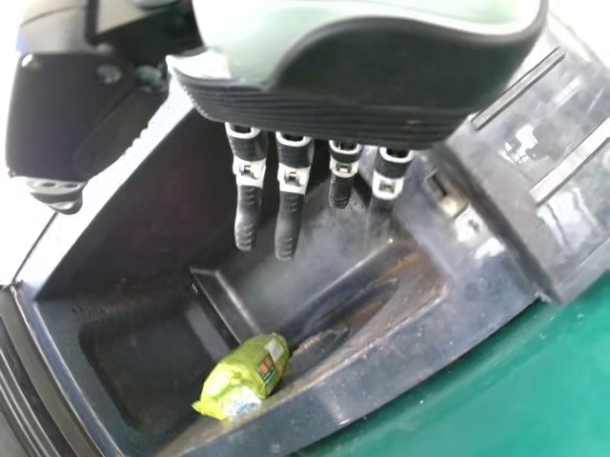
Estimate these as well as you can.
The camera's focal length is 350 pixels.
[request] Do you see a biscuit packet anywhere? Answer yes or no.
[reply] Yes
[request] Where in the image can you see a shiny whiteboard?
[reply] No shiny whiteboard visible
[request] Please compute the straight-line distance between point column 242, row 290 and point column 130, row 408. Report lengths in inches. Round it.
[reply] Around 11in
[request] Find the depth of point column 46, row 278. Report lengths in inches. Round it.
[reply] Around 9in
